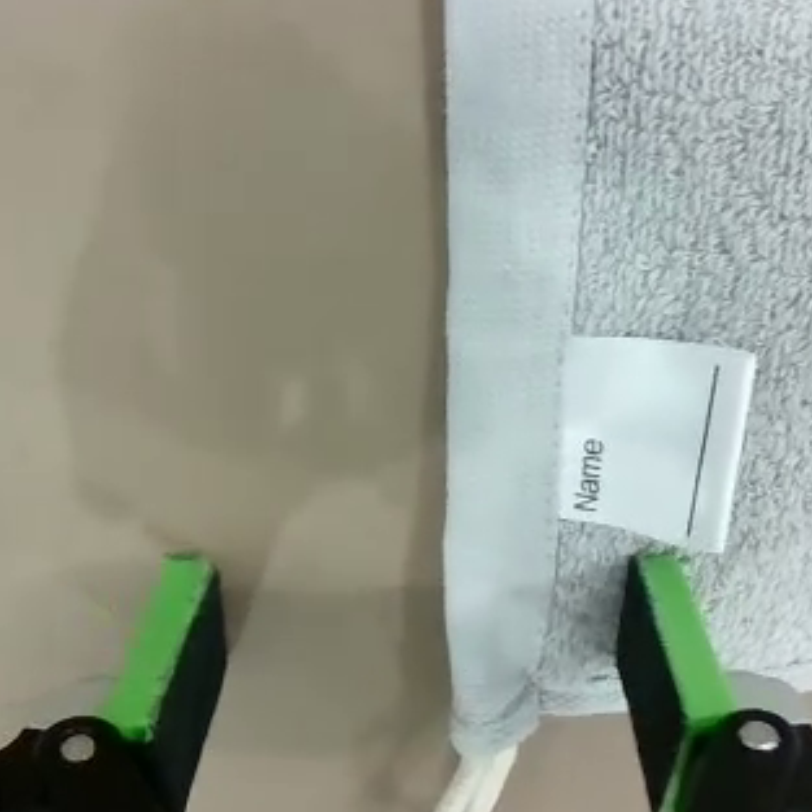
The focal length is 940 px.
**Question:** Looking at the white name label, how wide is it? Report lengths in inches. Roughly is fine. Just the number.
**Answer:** 1

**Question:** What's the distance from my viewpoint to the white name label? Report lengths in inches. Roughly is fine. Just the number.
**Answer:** 5

